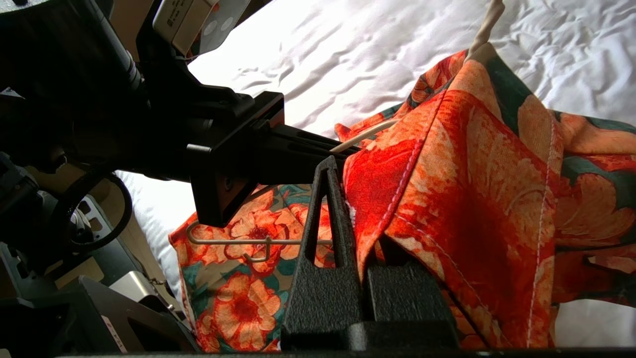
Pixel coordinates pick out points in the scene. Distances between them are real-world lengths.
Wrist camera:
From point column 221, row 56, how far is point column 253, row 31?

0.087 m

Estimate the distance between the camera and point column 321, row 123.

0.572 m

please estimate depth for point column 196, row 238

0.515 m

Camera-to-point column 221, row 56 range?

0.677 m

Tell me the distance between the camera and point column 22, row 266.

0.501 m

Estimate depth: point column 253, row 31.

0.690 m

